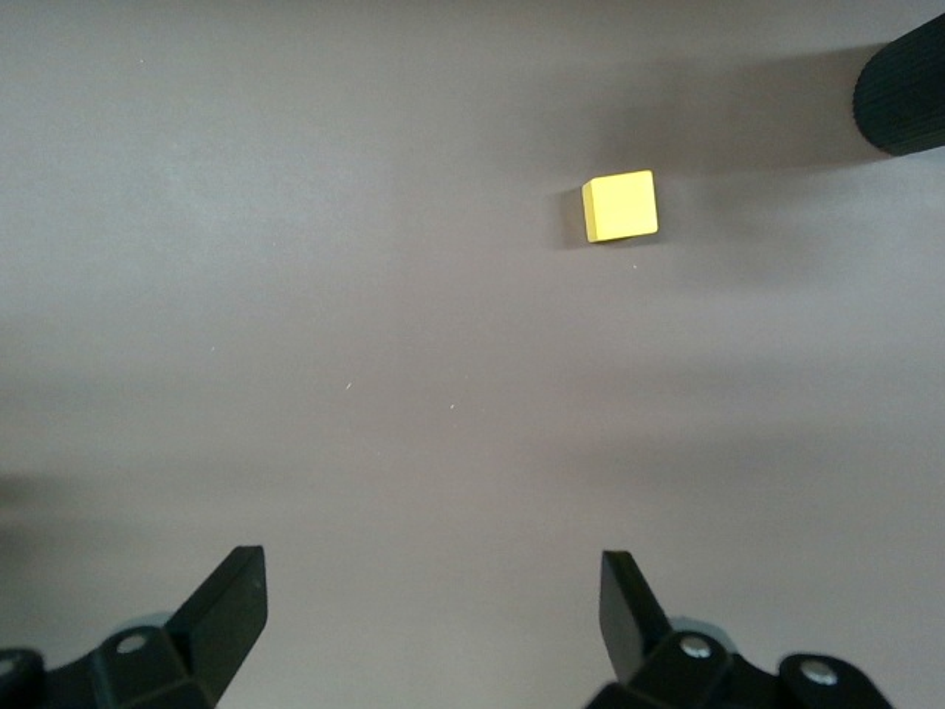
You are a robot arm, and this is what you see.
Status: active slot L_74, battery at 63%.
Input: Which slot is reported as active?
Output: The active slot is L_74.
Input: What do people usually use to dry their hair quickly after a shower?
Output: A hair dryer
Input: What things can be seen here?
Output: Yellow cube, dark rounded object, black gripper fingers, grey surface
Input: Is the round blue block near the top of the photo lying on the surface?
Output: There is a block on the surface, but it is yellow and cube-shaped, not round and blue.
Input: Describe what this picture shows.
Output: A robot gripper's two black fingers reach in from the bottom over a plain grey surface, with a small yellow cube and part of a dark rounded object near the top right.
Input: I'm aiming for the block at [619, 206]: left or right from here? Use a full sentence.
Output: In this image, the block at [619, 206] sits on the gripper's right.
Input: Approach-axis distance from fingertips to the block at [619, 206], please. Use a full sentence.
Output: Measured along the approach axis, the fingertips are short of the block at [619, 206] by 0.314 m.
